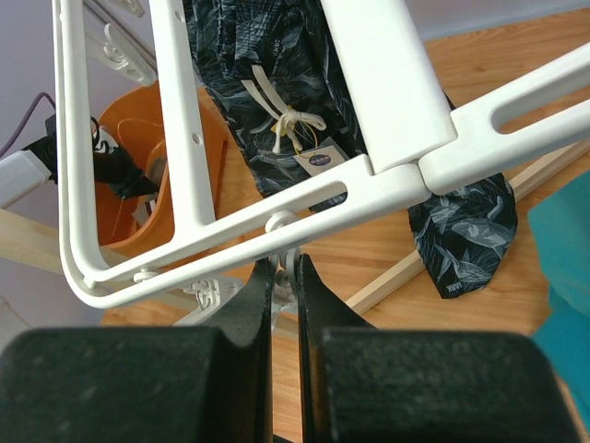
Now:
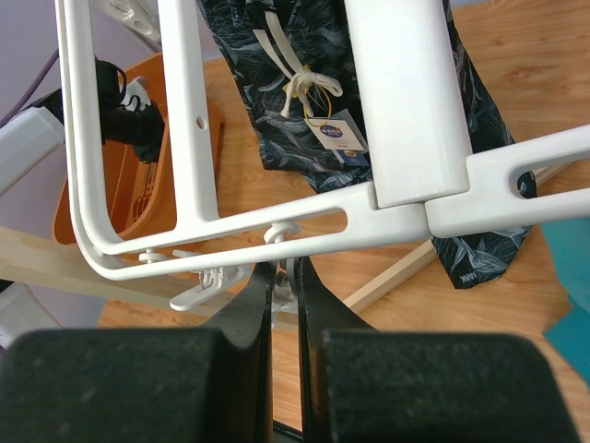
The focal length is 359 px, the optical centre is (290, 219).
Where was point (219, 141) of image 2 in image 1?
[222, 160]
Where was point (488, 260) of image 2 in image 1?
[472, 270]
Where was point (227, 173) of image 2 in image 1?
[226, 190]
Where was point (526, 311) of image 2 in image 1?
[510, 319]
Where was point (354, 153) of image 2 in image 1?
hidden
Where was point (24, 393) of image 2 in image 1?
on the gripper
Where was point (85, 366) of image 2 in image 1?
on the gripper
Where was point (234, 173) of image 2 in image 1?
[233, 191]
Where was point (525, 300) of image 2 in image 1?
[508, 308]
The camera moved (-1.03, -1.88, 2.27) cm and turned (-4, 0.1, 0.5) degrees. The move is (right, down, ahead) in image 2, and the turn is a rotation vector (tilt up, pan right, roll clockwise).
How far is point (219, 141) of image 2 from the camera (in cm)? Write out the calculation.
Same point in image 1: (222, 160)
Lens distortion: small
Without the rotation = (222, 160) rotated by (4, -0.1, -0.5) degrees = (220, 135)
Parallax in y = 135 − 141 = -6 px, too small to triangulate
Estimated depth ≈ 75.6 cm
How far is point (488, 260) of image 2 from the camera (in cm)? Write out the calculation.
Same point in image 1: (472, 270)
Lens distortion: small
Without the rotation = (472, 270) rotated by (4, -0.1, -0.5) degrees = (470, 243)
Parallax in x = 470 − 488 = -18 px
Pixels from centre = 470 − 290 = 180 px
Depth = (focal length × move right − pixels from centre × move ahead) ÷ parallax = (359 × (-1.03) − 180 × 2.27) ÷ (-18) = (-369.77 − 408.6) ÷ (-18) = -778.37 ÷ (-18) = 43.2 cm
